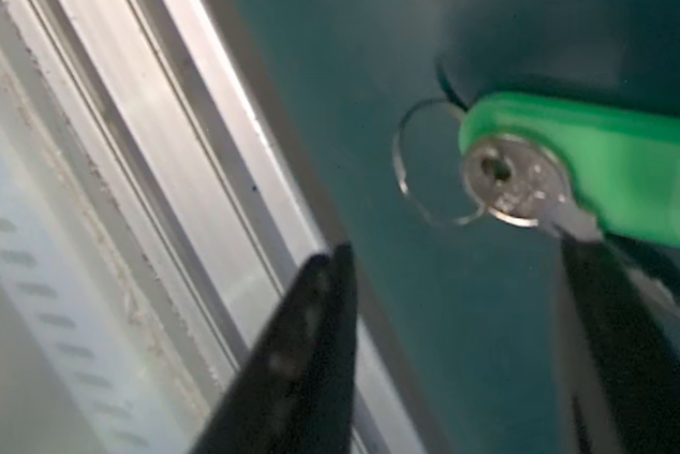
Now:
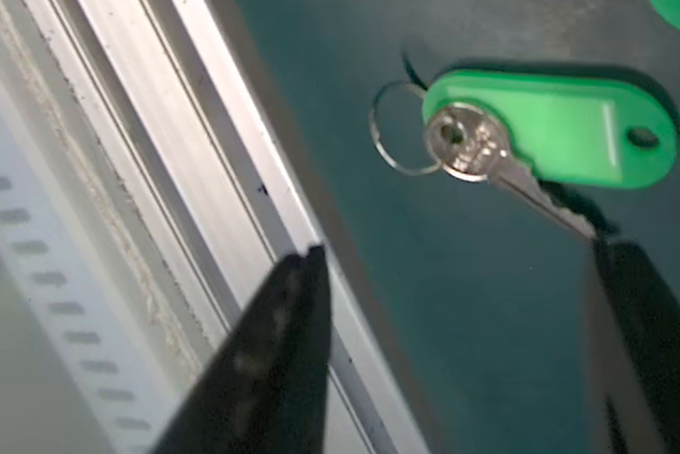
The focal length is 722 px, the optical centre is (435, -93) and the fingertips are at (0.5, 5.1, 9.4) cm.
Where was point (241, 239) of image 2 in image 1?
[231, 245]
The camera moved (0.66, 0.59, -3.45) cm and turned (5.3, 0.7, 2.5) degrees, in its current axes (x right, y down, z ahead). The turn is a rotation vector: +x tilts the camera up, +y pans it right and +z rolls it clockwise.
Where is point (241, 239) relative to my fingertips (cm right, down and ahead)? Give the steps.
Same point in image 1: (231, 245)
Lens distortion: small
Corrected for the turn = (231, 245) rotated by (-5.3, -0.7, -2.5) degrees = (228, 341)
Disparity in y = 341 - 239 = 102 px
Pixels from centre = 341 - (-93) = 434 px
Depth = (focal length * move down - pixels from centre * move ahead) / disparity = (722 * 0.59 - 434 * (-3.45)) / 102 = (425.98 - (-1497.3)) / 102 = 1923.28 / 102 = 18.9 cm
Right of the camera ≈ -5.1 cm
Down from the camera ≈ 8.1 cm
Offset = (right, down, depth) - fingertips = (-5.1, 8.1, 18.9) - (0.5, 5.1, 9.4) = (-5.6, 3.0, 9.5) cm
Is that point where the fingertips would close? no
